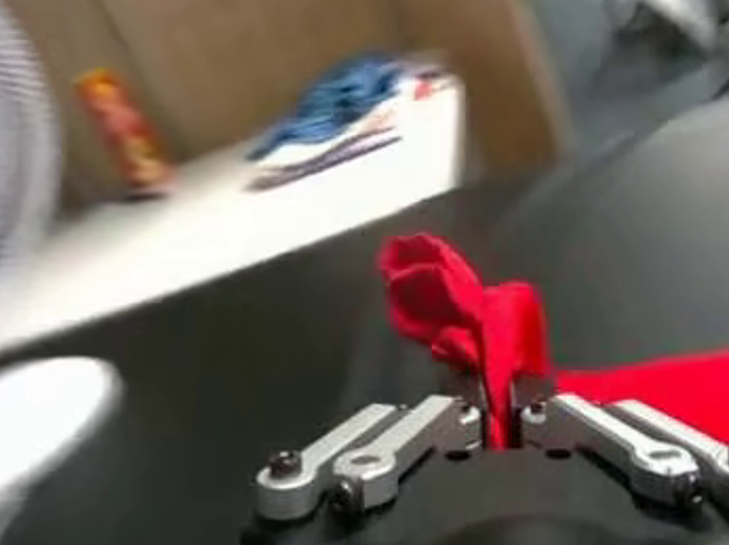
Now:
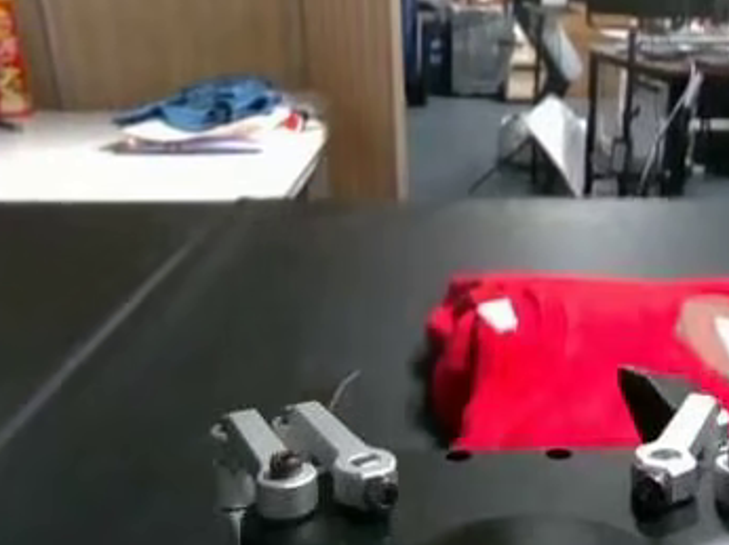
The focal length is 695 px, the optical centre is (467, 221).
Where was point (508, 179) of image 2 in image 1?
[627, 53]
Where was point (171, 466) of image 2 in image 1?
out of view
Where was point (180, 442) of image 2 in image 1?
out of view
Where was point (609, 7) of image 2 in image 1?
out of view
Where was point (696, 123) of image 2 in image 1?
out of view
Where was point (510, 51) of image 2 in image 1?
out of view
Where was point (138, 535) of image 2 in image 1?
out of view
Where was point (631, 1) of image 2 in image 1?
out of view
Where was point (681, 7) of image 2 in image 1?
out of view
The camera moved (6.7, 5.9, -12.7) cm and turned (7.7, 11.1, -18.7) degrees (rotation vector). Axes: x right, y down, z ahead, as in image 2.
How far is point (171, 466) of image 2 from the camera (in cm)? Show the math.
Same point in image 1: out of view, so can't triangulate
Depth ≈ 33.5 cm
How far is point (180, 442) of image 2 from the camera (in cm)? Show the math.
Same point in image 1: out of view, so can't triangulate
Depth ≈ 35.2 cm
